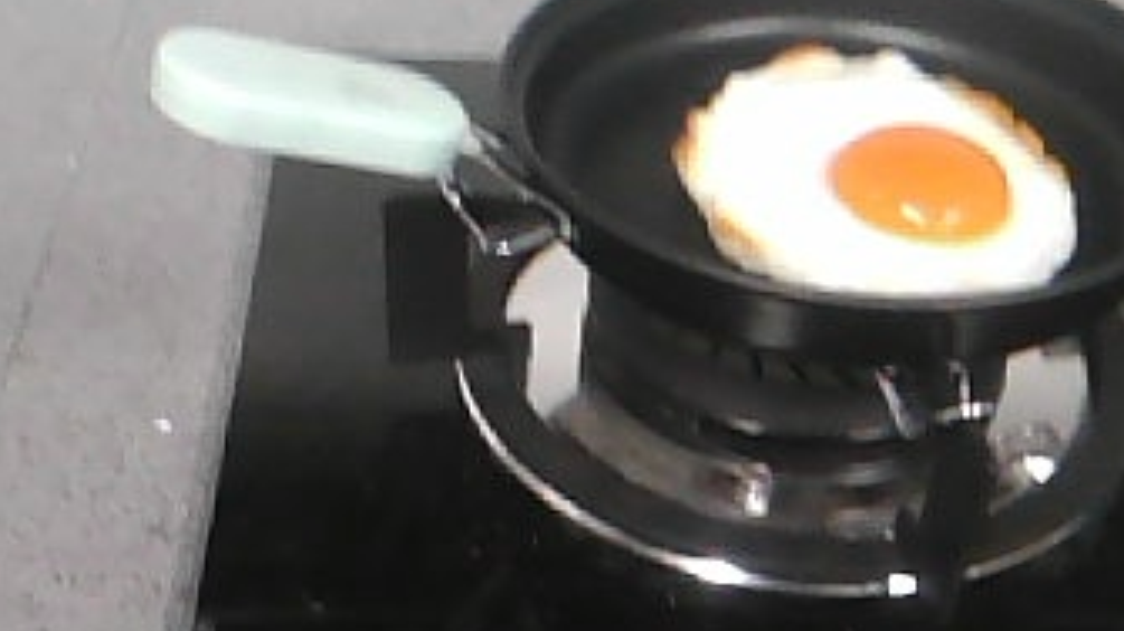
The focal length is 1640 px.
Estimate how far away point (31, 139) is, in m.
0.524
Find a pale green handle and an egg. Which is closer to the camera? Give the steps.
Pale green handle: at (243, 92), depth ≈ 31.7 cm
Egg: at (870, 176), depth ≈ 37.3 cm
Compare the depths: 31.7 < 37.3
Closer: pale green handle
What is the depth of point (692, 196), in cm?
38.1
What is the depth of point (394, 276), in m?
0.400
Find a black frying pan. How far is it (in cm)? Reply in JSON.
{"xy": [639, 41], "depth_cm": 43.0}
